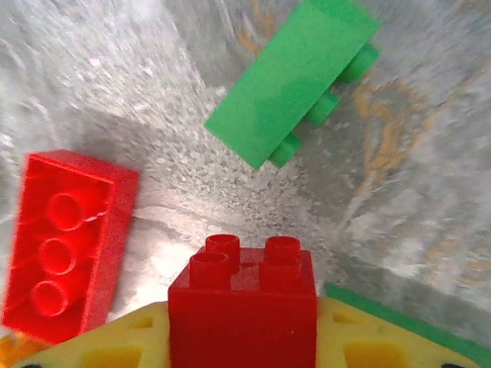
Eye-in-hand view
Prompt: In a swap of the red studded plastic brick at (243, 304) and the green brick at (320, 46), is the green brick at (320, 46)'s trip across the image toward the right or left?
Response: Left.

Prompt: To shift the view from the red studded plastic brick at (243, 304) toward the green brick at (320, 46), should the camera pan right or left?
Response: Right.

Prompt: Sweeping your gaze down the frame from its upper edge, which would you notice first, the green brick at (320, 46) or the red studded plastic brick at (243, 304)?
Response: The green brick.

